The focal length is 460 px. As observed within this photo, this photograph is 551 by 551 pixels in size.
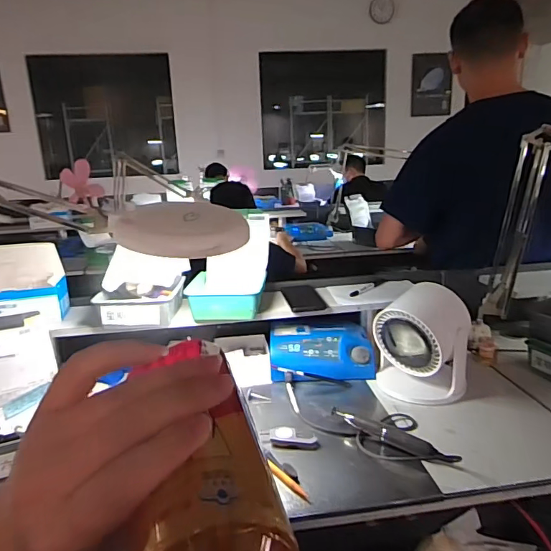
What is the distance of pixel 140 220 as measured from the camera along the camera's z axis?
75.7cm

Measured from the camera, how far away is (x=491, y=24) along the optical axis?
116.3cm

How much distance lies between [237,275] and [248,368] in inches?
8.72

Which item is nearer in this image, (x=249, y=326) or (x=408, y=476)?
(x=408, y=476)

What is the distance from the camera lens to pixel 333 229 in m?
2.77

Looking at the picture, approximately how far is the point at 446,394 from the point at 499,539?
25.5 centimetres

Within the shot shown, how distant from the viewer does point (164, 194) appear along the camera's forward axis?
255.2 centimetres

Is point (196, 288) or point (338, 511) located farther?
point (196, 288)

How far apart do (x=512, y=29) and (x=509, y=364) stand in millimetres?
826

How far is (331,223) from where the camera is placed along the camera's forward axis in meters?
2.78

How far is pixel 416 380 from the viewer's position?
94.0cm

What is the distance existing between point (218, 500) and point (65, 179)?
2.68m

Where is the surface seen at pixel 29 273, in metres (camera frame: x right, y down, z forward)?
(-0.546, -0.004, 1.016)

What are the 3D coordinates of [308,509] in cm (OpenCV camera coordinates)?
(4.5, 32.2, 63.2)

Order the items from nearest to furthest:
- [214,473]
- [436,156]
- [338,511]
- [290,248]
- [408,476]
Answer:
[214,473] → [338,511] → [408,476] → [436,156] → [290,248]

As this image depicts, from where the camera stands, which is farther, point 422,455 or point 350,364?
point 350,364

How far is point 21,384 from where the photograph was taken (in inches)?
32.45

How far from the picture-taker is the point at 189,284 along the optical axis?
3.631 ft

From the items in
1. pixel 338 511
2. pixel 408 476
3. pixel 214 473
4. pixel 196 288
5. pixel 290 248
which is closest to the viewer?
pixel 214 473

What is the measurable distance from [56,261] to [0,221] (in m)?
1.60

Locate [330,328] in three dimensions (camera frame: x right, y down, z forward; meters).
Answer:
(0.127, 0.124, 1.061)

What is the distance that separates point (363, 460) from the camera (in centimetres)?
74.9

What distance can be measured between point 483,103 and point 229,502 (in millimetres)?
1201
